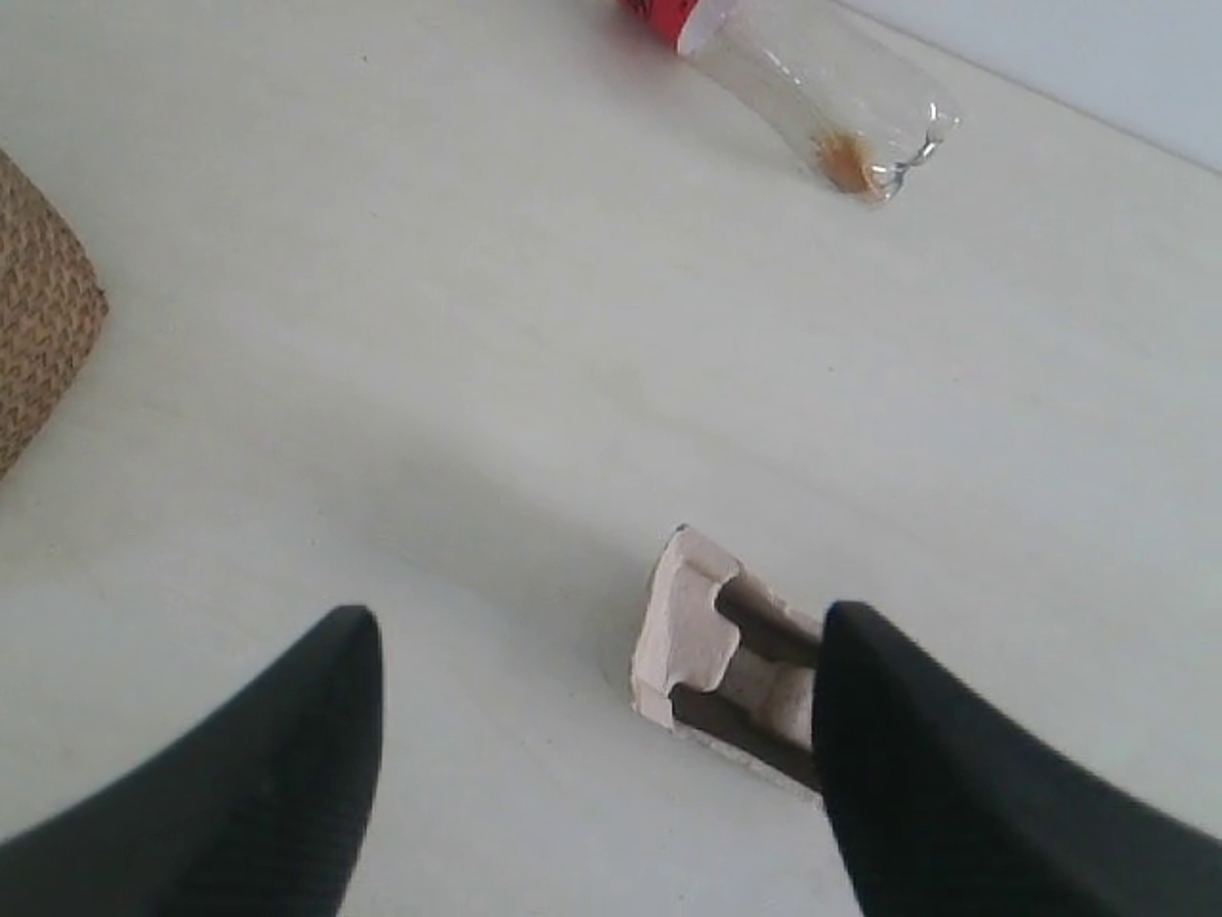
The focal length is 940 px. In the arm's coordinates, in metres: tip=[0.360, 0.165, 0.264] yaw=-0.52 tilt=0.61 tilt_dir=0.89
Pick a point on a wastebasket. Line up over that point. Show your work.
Wastebasket: at (39, 308)
Spot straight below the gripper: (516, 660)
Offset right in the picture ≈ -0.173 m
Offset up in the picture ≈ 0.119 m
Picture right, in the arm's axes = (cos(yaw), sin(yaw)) = (cos(-0.52), sin(-0.52)) = (0.868, -0.497)
Picture up, in the arm's axes = (-sin(yaw), cos(yaw)) = (0.497, 0.868)
Move = offset right × picture right + offset up × picture up = -0.173 × (0.868, -0.497) + 0.119 × (0.497, 0.868) = (-0.091, 0.189) m
Goal = tip + move = (0.360, 0.165) + (-0.091, 0.189) = (0.269, 0.354) m
Distance to move = √((-0.091)² + 0.189²) = 0.210 m
Lined up before the move (within 0.02 m)? 0.210 ≥ 0.02, so no
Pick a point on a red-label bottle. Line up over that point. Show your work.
Red-label bottle: at (821, 98)
Spot straight below the gripper: (516, 660)
Offset right in the picture ≈ 0.140 m
Offset up in the picture ≈ 0.269 m
Picture right, in the arm's axes = (cos(yaw), sin(yaw)) = (cos(-0.52), sin(-0.52)) = (0.868, -0.497)
Picture up, in the arm's axes = (-sin(yaw), cos(yaw)) = (0.497, 0.868)
Move = offset right × picture right + offset up × picture up = 0.140 × (0.868, -0.497) + 0.269 × (0.497, 0.868) = (0.255, 0.164) m
Goal = tip + move = (0.360, 0.165) + (0.255, 0.164) = (0.615, 0.329) m
Distance to move = √(0.255² + 0.164²) = 0.303 m
Lined up before the move (within 0.02 m)? 0.303 ≥ 0.02, so no
